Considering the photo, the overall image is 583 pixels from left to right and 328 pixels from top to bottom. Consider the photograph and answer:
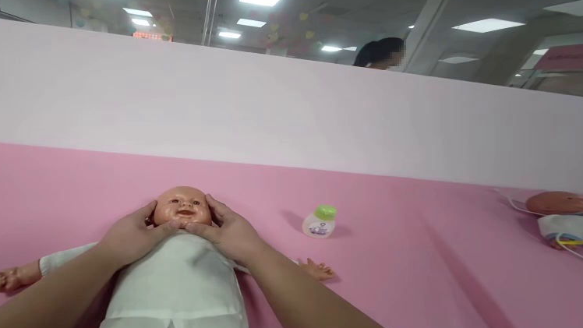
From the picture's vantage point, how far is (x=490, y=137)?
1339 mm

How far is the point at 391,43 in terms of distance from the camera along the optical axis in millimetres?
1764

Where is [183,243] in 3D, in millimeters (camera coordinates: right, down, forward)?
(-162, 163, 355)

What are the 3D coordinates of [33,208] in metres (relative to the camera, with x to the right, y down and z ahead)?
(-0.523, 0.129, 0.383)

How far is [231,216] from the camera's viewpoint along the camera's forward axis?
16.27 inches

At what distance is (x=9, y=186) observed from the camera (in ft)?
1.369

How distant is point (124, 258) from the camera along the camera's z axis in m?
0.286

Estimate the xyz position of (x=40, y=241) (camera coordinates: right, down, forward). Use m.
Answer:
(-0.423, 0.184, 0.324)

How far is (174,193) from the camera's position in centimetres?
42.7

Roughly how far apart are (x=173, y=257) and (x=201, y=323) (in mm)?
107

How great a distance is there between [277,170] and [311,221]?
29.6cm

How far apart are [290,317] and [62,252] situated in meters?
0.332

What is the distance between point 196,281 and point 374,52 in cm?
196.6

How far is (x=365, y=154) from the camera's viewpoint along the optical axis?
3.517 ft

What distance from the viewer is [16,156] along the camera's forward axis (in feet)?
1.822

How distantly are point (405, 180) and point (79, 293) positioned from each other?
110.7cm

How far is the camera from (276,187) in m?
0.736
